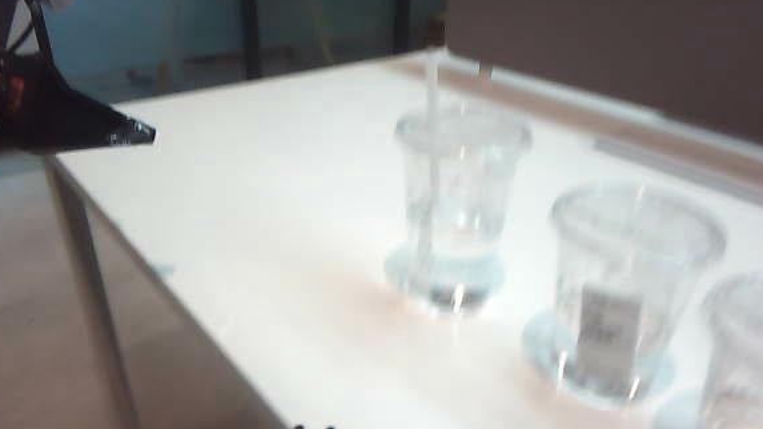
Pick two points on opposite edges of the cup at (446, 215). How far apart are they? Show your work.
True size ~ 15.7 cm
Opposite edges: (429, 306), (469, 103)
Apparent size = sqrt((469 - 429)**2 + (306 - 103)**2) = 207 px
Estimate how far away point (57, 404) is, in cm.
138.6
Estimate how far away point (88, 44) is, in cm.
271.5
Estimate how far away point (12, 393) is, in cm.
141.6
